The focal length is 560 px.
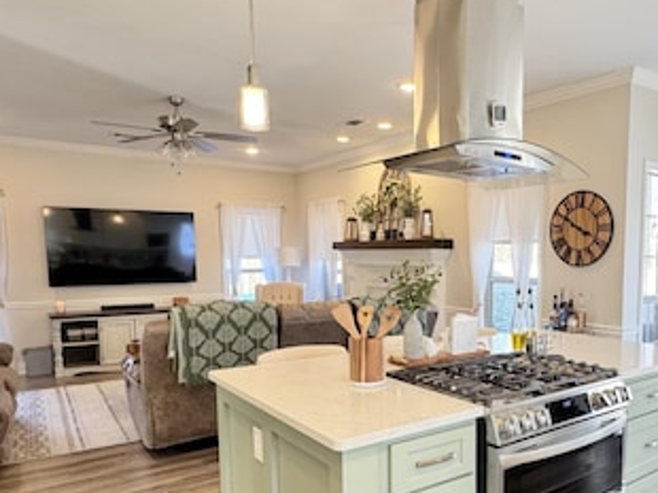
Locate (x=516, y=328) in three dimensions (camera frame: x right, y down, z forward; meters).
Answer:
(0.98, 0.42, 2.75)

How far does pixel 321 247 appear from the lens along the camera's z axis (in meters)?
8.00

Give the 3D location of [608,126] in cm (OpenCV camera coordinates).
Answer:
(214, -91, 407)

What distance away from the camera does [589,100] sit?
4.24 m

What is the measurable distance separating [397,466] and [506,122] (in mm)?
1532

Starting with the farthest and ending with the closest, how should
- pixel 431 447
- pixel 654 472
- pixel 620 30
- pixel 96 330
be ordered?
pixel 96 330, pixel 620 30, pixel 654 472, pixel 431 447

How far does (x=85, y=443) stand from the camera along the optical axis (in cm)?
454

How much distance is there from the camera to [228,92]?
517 centimetres

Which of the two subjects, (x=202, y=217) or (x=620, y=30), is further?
(x=202, y=217)

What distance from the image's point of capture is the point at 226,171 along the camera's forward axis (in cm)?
844

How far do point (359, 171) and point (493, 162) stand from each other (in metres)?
4.90

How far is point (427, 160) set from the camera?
2.34m

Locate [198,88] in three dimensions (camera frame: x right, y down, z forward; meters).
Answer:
(-0.98, -1.25, 5.08)

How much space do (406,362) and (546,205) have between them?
8.94ft

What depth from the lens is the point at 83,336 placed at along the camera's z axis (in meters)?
7.27

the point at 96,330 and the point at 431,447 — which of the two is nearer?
the point at 431,447

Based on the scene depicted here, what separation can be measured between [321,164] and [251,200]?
1.21 metres

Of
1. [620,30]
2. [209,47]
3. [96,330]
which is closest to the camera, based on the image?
[620,30]

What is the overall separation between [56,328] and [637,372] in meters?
6.55

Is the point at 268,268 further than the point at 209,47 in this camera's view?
Yes

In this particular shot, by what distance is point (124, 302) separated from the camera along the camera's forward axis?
25.6 ft

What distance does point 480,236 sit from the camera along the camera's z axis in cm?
515

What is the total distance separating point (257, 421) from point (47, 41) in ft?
10.6
